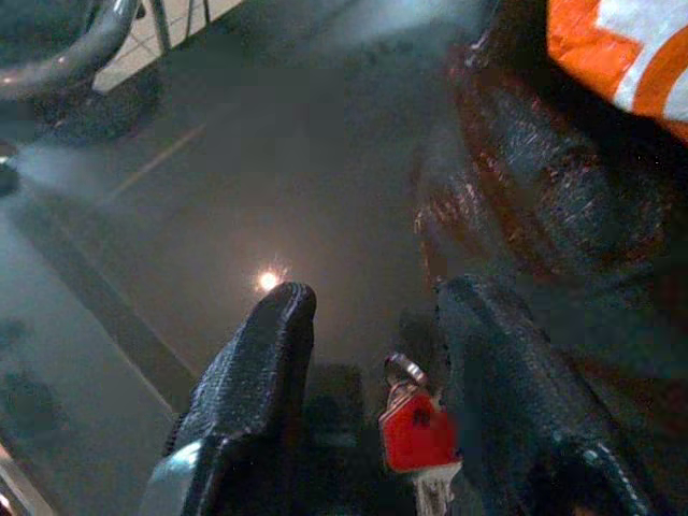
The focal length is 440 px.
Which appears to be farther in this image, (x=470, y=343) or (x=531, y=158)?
(x=531, y=158)

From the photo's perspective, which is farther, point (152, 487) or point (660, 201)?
point (660, 201)

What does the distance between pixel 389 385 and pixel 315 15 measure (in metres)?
0.191

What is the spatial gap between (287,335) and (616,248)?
0.128 m

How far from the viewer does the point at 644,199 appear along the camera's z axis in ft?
0.478

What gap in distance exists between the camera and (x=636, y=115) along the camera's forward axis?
0.141m

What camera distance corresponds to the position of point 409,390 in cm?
12.0

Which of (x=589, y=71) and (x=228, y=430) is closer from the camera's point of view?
(x=228, y=430)

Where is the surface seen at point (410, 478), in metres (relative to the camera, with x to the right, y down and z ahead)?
(0.017, 0.059, 0.113)

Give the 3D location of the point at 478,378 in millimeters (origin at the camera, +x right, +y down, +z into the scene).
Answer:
(23, 22, 76)

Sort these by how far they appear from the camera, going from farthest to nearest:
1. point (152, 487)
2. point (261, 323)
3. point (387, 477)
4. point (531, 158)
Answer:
point (531, 158) → point (387, 477) → point (261, 323) → point (152, 487)

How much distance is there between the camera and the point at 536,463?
0.059m

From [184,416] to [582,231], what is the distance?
0.146 m

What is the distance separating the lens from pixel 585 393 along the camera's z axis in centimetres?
6.3

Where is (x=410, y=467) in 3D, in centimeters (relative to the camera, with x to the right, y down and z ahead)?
(1.6, 5.4, 10.9)

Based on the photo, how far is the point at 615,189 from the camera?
151mm

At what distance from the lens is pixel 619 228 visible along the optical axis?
5.89 inches

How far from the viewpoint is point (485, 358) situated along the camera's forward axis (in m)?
0.074

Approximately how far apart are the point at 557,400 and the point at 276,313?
4.8cm

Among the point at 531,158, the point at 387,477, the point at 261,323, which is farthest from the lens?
the point at 531,158

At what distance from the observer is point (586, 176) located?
0.156 m

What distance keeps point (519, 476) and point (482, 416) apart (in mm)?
13
